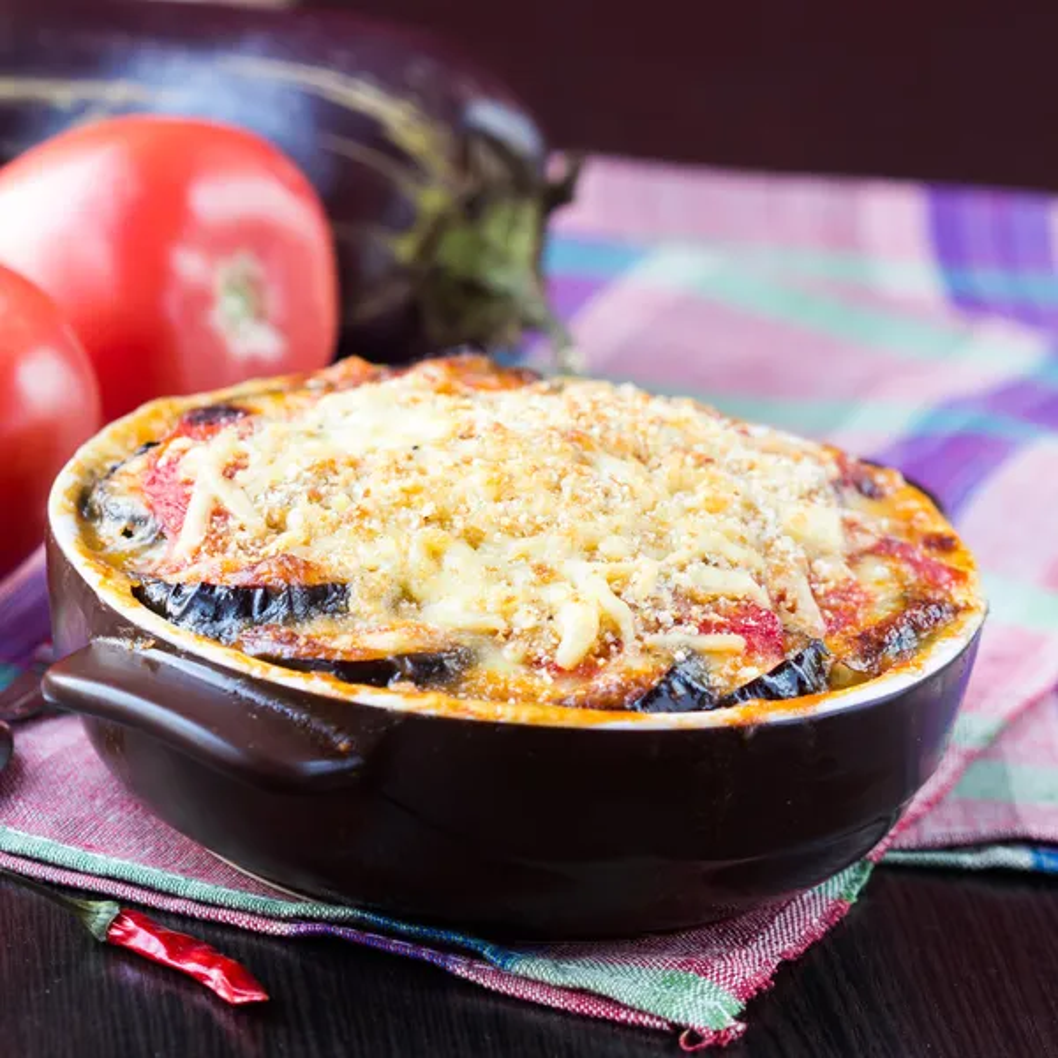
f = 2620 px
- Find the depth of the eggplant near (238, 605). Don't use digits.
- four hundred eighty-six millimetres
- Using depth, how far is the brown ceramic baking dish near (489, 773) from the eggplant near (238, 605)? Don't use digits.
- sixty millimetres
